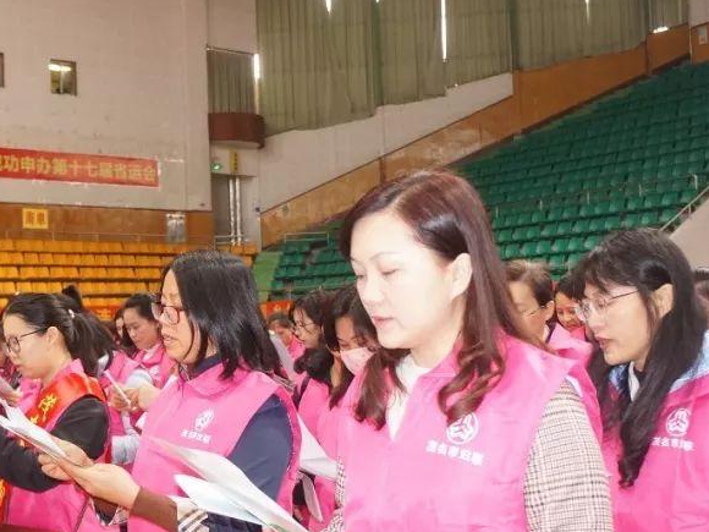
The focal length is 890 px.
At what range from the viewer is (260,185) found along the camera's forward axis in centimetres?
1830

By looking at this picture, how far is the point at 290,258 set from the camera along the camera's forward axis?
16.4 metres

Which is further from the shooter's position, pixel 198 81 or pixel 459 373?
pixel 198 81

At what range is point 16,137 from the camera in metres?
14.6

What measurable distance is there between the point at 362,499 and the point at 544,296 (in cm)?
215

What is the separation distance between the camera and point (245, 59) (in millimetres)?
18039

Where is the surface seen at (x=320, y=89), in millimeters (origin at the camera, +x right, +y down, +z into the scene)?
(-706, -3574, 18304)

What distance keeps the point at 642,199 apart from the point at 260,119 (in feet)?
27.5

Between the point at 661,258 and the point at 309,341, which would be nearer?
the point at 661,258

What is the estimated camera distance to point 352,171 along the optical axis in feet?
58.7

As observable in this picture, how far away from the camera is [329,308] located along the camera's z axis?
3.30 meters

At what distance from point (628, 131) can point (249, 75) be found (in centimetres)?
742

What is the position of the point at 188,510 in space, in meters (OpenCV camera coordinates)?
(-0.31, 0.45, 1.62)

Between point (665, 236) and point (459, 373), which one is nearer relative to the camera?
point (459, 373)

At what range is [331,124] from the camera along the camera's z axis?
59.7 feet

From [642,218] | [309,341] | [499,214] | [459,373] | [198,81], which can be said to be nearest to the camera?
[459,373]

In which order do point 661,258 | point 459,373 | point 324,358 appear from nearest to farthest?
point 459,373
point 661,258
point 324,358

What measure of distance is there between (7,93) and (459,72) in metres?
8.67

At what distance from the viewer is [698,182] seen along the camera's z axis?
11940 millimetres

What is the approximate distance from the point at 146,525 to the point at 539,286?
1.82 metres

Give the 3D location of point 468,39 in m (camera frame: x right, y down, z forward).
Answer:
(2.22, -4.46, 18.16)

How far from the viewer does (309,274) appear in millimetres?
15640

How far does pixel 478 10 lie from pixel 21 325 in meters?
16.8
